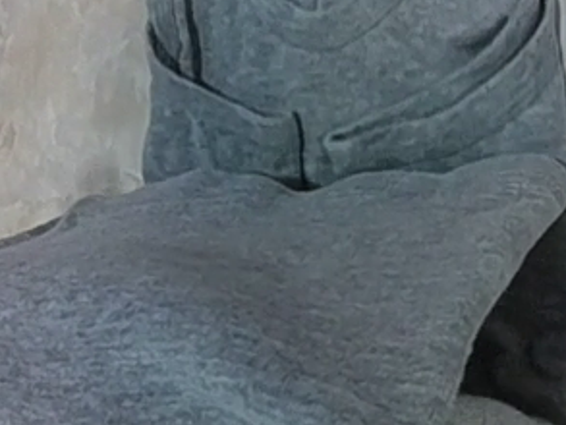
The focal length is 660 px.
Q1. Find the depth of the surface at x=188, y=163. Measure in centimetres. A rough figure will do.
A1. About 31 cm from the camera.

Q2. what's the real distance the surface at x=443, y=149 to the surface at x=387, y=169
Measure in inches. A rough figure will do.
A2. I'd say 1 in.

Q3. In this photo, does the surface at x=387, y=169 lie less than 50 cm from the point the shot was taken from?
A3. yes

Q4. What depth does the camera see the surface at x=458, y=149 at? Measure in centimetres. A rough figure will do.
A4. The camera is 24 cm from the surface at x=458, y=149.

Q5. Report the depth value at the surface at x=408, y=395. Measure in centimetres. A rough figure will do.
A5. Estimated at 9 cm.

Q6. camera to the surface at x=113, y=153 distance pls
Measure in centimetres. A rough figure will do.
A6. Close to 36 cm.

